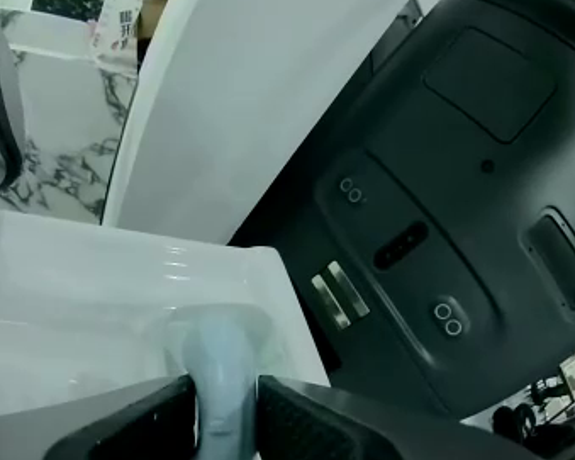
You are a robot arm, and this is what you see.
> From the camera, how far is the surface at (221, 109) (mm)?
Estimated at 315 mm.
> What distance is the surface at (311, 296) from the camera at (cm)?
Around 44.6 cm.
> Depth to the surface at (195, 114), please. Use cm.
Roughly 30.3 cm from the viewpoint.
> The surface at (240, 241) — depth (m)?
0.574 m.
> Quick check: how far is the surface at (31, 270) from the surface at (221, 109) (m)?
About 0.286 m apart.
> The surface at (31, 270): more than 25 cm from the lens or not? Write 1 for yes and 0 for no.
0
